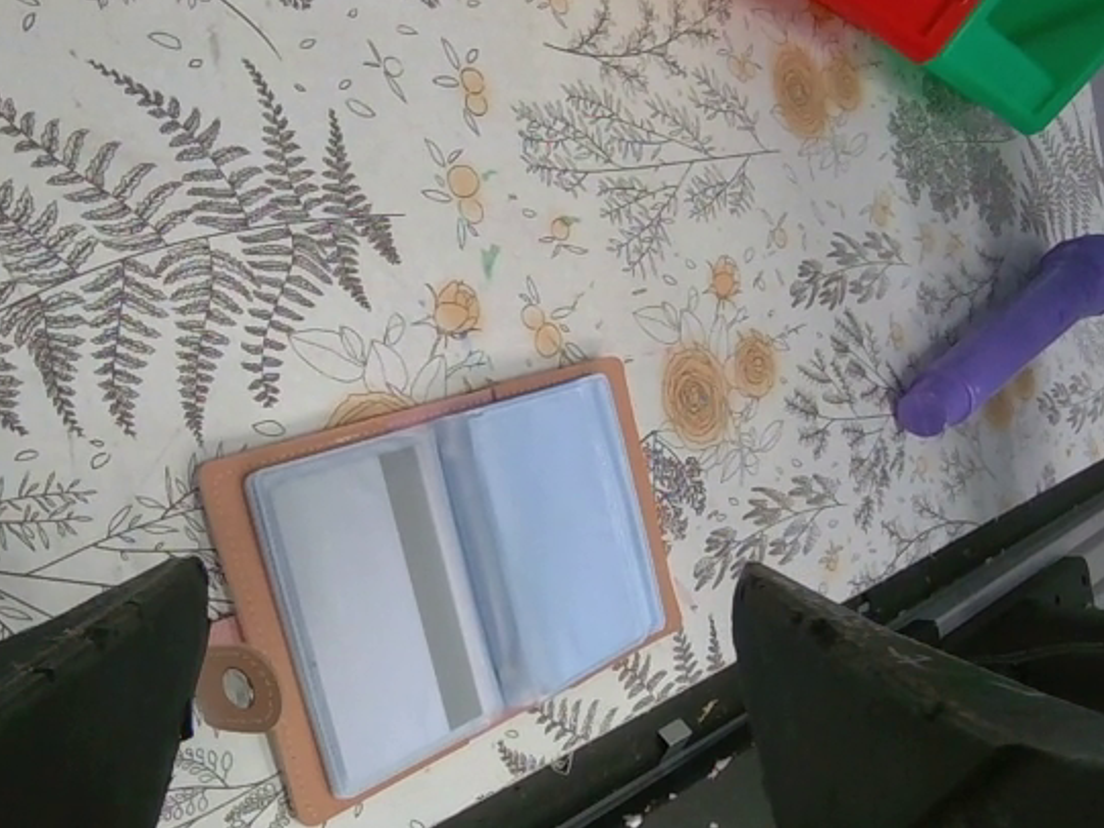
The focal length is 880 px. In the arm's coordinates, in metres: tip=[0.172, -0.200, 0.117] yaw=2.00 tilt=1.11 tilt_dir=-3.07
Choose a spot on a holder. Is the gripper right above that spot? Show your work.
Holder: at (433, 584)
Going straight down, the gripper lands at: (239, 579)
Gap right in the picture: about 0.059 m
Gap up in the picture: about -0.002 m
Picture right, in the arm's axes = (cos(yaw), sin(yaw)) = (cos(2.00), sin(2.00)) = (-0.416, 0.909)
Picture up, in the arm's axes = (-sin(yaw), cos(yaw)) = (-0.909, -0.416)
Move = gap right * picture right + gap up * picture up = 0.059 * (-0.416, 0.909) + (-0.002) * (-0.909, -0.416) = (-0.023, 0.054) m
New position = tip + move = (0.172, -0.200) + (-0.023, 0.054) = (0.149, -0.146) m
Distance to move = sqrt((-0.023)^2 + 0.054^2) = 0.059 m
Lined up (within 0.02 m)? 0.059 >= 0.02, so no
